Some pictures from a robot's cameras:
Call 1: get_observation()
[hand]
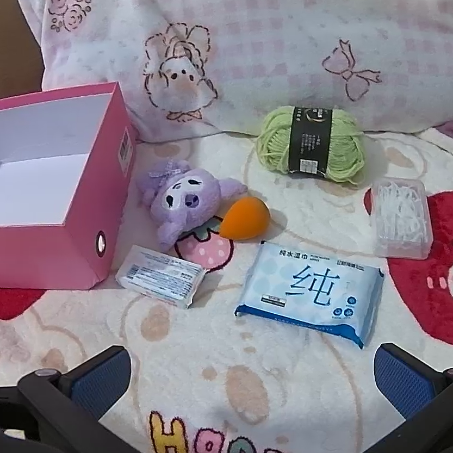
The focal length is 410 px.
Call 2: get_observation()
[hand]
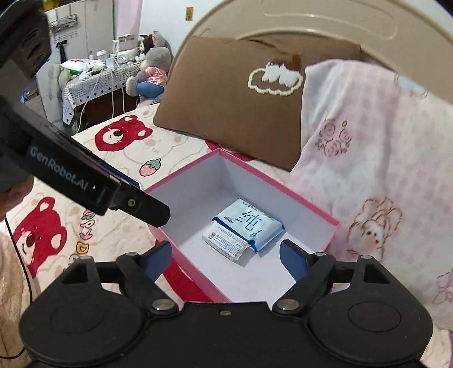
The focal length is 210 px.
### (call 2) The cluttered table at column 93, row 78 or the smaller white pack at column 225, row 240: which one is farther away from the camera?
the cluttered table

